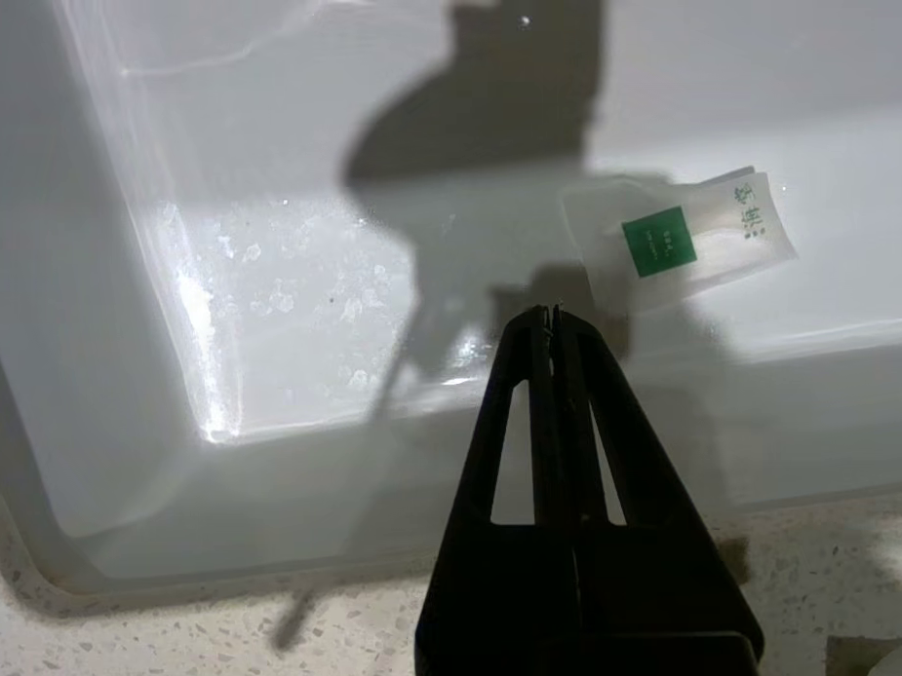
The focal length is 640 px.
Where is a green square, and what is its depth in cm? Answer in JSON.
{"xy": [659, 240], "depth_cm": 29.6}
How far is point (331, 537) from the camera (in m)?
0.27
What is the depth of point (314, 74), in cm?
28.9
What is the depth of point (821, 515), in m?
0.21
